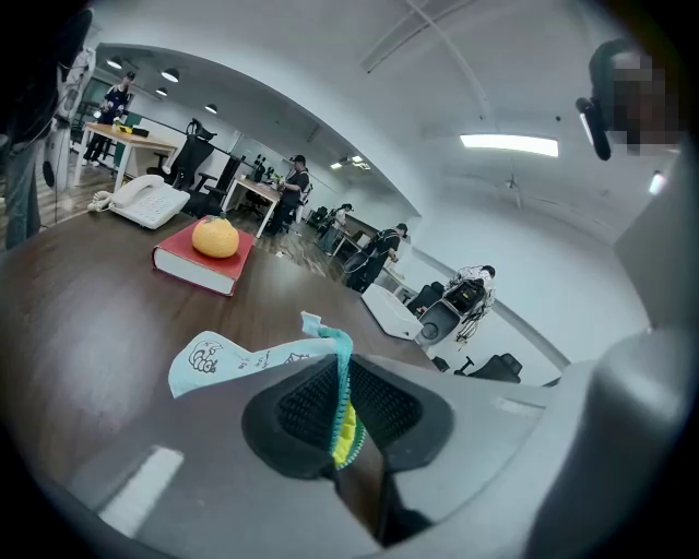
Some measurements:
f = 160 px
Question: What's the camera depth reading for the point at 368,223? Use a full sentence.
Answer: In this image, the depth of the point at 368,223 is roughly 4.75m.

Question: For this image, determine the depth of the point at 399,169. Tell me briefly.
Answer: The point at 399,169 is at a depth of 2.71m.

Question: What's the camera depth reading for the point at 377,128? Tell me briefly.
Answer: The camera is separated from the point at 377,128 by 2.21m.

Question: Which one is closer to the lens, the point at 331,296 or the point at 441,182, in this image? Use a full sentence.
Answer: Between the point at 331,296 and the point at 441,182, the one that comes first in depth is the point at 331,296.

